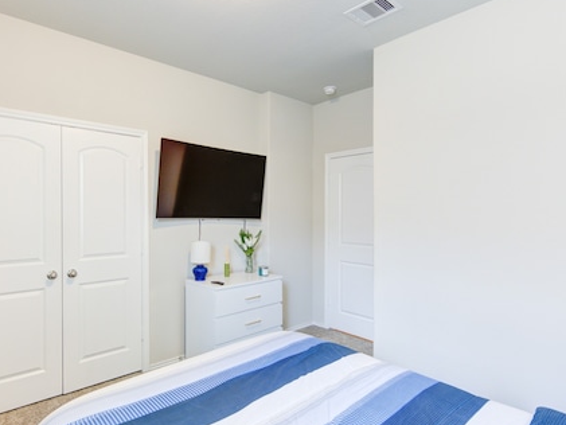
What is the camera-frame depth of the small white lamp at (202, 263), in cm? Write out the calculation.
Opposite edges: (201, 240), (198, 281)
Actual size across the view ~ 37.2 cm
Apparent size = sqrt((201 - 198)**2 + (281 - 240)**2) = 41 px
Focal length ~ 360 px
Depth = focal length * actual size / apparent size = 360 * 37.2 / 41 = 326.6 cm
